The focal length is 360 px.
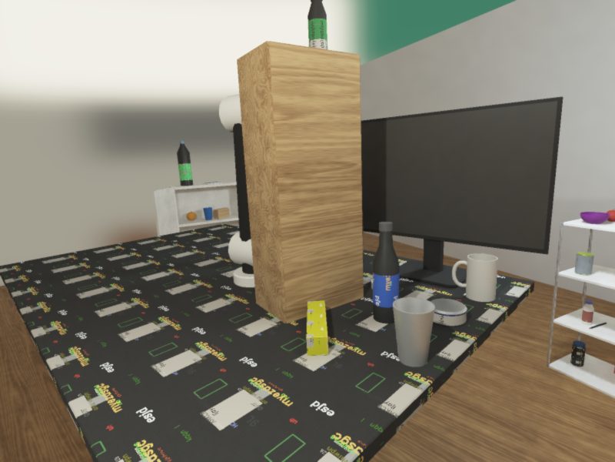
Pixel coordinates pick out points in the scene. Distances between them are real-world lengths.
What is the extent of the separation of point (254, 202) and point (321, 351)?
394 mm

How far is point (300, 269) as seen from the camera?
2.795ft

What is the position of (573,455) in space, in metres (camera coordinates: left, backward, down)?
(-1.085, -1.460, 0.912)

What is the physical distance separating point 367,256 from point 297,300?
573 millimetres

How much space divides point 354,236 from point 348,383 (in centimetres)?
40.6

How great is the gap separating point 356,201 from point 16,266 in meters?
1.44

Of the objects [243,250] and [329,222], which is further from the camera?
[243,250]

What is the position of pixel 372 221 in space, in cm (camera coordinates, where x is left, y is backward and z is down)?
(-22.6, -124.9, -3.3)

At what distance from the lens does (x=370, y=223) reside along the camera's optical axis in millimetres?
1257

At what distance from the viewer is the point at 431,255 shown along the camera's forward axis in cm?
113.4

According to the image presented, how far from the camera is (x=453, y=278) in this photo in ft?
3.19

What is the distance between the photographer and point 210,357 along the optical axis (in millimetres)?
721

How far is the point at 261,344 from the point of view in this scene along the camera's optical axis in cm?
76.2

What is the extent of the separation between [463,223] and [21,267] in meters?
1.66

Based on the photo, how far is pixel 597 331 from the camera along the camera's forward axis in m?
1.85

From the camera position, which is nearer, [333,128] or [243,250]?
[333,128]

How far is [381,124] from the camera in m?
1.16

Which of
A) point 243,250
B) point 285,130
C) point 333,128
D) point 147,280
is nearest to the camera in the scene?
point 285,130

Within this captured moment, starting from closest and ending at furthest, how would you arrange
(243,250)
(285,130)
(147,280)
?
(285,130) → (243,250) → (147,280)

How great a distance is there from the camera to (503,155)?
3.076 feet

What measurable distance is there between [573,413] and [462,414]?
0.51 meters

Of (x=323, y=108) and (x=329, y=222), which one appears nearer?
(x=323, y=108)

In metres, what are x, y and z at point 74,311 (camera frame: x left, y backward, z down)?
(0.637, -0.983, 0.220)
